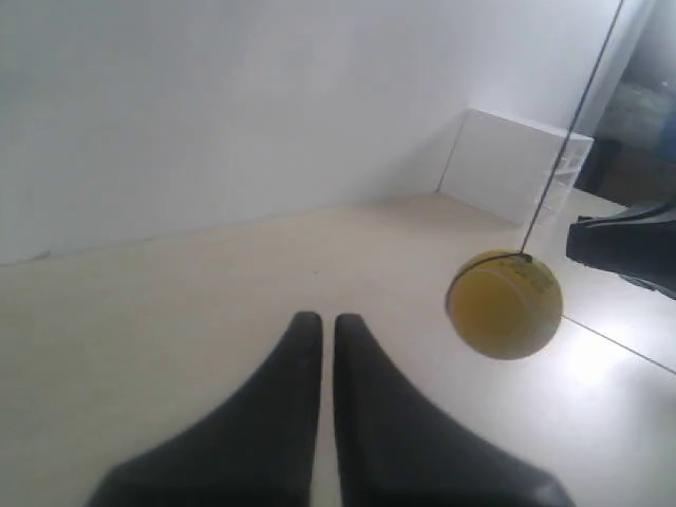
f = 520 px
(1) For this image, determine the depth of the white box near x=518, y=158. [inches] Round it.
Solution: approx. 49 in
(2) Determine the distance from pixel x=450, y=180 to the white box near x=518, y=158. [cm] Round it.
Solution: approx. 17 cm
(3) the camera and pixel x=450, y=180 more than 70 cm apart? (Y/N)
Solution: Y
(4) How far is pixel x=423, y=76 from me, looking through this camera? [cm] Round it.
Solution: approx. 104 cm
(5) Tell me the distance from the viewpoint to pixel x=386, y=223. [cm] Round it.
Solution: approx. 101 cm
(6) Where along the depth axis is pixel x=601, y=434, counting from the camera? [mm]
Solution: approx. 548 mm
